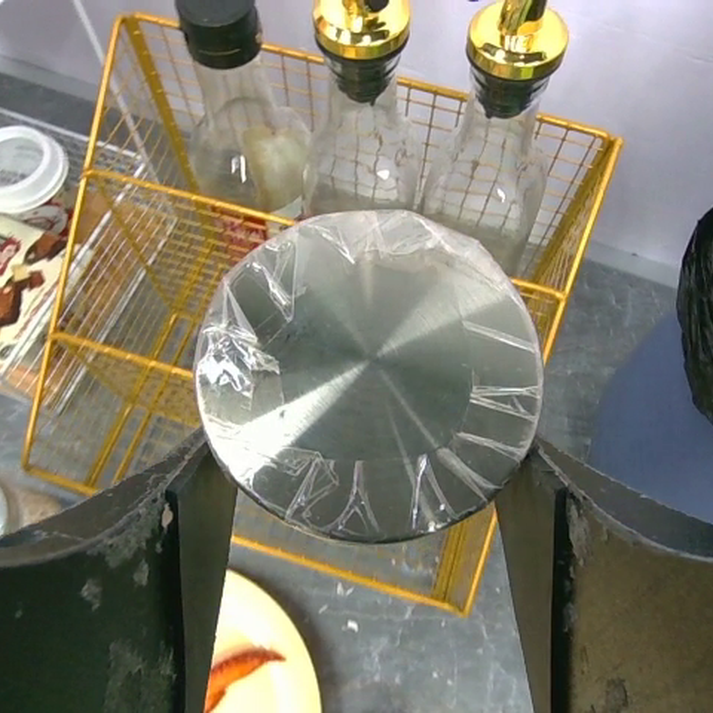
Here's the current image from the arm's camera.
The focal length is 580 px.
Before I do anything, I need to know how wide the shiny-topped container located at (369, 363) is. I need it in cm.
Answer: Maybe 6.6 cm.
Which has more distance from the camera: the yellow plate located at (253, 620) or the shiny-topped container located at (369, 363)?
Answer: The yellow plate is the farther one.
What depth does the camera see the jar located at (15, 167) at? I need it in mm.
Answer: Its depth is about 445 mm.
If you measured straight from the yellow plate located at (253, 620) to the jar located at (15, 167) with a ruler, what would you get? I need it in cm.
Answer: Approximately 38.3 cm.
